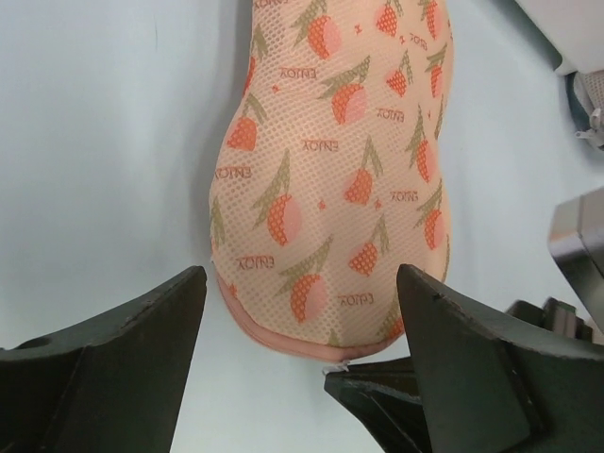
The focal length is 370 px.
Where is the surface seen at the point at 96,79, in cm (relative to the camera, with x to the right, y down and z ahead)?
(-12.1, -8.7, 21.1)

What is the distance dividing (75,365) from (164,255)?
0.542ft

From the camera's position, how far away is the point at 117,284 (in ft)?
0.688

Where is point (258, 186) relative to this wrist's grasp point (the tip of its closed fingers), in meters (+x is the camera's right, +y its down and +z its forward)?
(-0.024, -0.041, 0.052)

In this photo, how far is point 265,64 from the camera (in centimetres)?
21.4

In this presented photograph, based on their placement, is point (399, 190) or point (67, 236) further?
point (399, 190)

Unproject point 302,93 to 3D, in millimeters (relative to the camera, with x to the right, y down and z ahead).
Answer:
(-2, -80, 217)

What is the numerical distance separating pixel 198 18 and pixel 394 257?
0.202 metres

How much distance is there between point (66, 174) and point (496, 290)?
37.5 centimetres

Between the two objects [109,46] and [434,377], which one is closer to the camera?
[434,377]

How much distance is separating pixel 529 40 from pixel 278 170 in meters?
0.393

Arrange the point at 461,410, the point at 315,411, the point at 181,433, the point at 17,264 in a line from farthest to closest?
the point at 315,411 → the point at 181,433 → the point at 17,264 → the point at 461,410

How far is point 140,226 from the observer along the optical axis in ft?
0.713

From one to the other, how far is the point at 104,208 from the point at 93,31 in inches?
4.05

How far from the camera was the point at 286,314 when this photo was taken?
0.668ft

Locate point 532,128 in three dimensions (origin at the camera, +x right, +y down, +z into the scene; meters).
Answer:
(0.257, -0.114, 0.412)

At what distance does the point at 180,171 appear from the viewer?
230mm

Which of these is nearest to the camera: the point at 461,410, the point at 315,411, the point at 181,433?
the point at 461,410

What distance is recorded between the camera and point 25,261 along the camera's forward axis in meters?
0.190

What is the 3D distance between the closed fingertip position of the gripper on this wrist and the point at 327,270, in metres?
0.067

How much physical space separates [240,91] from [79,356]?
0.221 meters

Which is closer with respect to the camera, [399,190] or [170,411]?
[170,411]

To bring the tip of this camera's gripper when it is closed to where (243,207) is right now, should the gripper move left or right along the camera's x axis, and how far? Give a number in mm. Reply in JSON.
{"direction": "left", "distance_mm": 32}

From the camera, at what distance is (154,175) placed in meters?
0.223

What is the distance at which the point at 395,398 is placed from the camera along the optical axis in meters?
0.187

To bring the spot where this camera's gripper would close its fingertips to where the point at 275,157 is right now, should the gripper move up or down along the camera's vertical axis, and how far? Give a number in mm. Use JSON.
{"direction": "up", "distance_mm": 58}

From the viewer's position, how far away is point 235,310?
0.200 m
